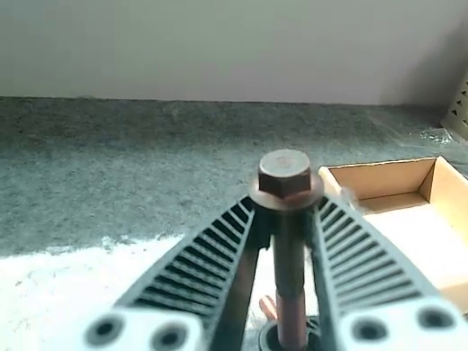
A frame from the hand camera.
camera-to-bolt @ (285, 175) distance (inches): 4.5
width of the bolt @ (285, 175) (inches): 0.6
